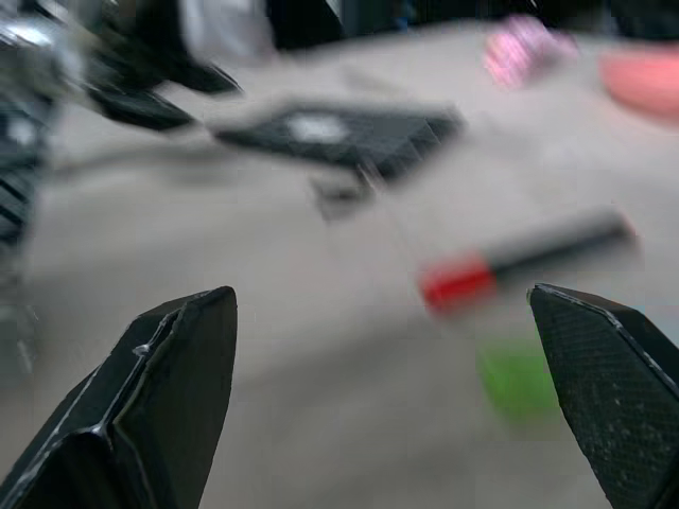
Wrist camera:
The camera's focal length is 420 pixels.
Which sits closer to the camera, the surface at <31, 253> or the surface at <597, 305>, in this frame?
the surface at <597, 305>
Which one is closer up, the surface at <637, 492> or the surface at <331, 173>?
the surface at <637, 492>
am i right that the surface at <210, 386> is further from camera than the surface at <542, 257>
no
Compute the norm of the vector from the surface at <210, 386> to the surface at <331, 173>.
approx. 10.7 inches
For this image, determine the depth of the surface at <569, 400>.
approx. 3.3 inches
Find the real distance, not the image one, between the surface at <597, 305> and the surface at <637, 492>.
approx. 1.2 inches
